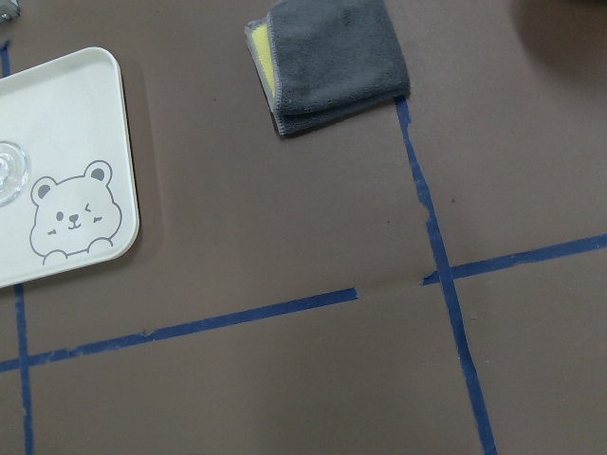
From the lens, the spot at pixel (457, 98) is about 0.372 meters away.
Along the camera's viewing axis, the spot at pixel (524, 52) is 0.367 meters out.
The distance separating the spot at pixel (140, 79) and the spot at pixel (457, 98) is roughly 0.307 meters.
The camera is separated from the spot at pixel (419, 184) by 0.367 meters.
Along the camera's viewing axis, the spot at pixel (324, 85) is 0.386 meters out.
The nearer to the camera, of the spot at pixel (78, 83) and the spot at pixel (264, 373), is the spot at pixel (264, 373).
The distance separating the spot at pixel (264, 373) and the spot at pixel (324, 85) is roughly 0.253 meters.
